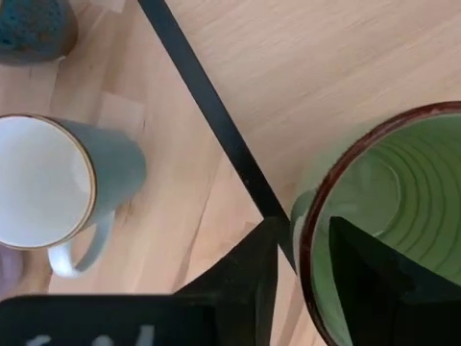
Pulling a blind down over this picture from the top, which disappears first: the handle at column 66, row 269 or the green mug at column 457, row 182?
the green mug
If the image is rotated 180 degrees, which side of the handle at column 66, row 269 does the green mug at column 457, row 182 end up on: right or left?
left
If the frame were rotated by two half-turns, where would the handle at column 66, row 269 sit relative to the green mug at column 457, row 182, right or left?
left
